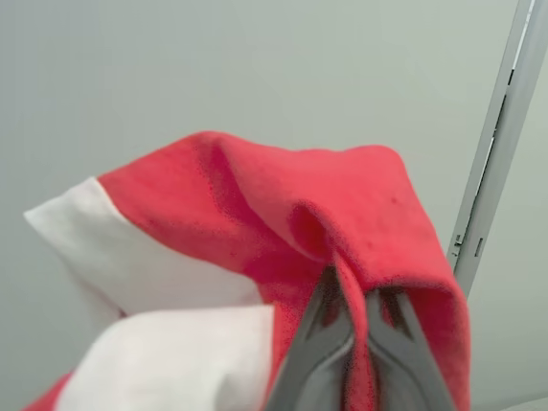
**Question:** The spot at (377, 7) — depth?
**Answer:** 56.6 centimetres.

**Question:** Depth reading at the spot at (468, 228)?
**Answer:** 74.7 centimetres.

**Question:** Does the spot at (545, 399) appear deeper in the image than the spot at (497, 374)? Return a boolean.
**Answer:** False

